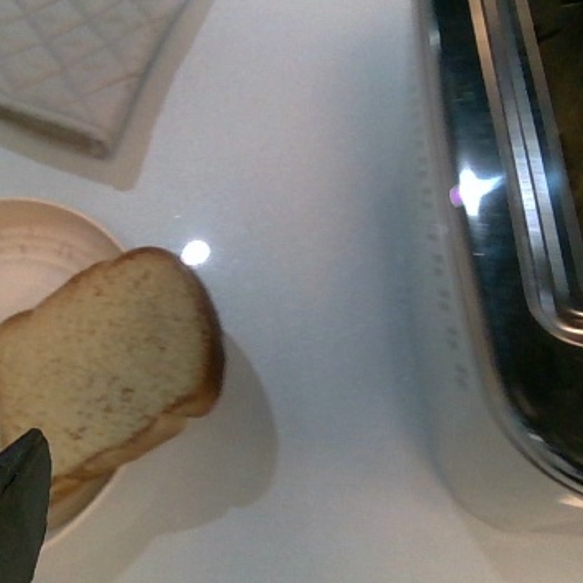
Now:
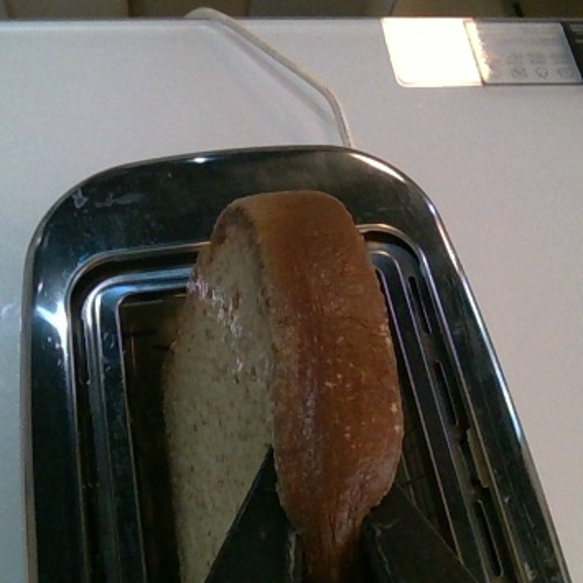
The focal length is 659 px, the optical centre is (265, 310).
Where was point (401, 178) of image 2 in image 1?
out of view
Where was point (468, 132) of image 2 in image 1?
out of view
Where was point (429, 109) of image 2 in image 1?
out of view
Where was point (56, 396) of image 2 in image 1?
[461, 11]
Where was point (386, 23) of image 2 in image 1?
out of view
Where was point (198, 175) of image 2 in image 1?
out of view
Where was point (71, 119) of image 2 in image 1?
out of view
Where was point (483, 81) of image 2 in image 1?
out of view
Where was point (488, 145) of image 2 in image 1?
out of view
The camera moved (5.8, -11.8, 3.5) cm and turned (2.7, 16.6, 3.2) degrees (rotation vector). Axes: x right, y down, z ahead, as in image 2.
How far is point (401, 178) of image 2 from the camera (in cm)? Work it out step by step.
In image 1: out of view, so can't triangulate
Estimated depth ~ 24.6 cm
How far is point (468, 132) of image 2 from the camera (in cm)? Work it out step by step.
In image 1: out of view, so can't triangulate
Estimated depth ~ 51.0 cm
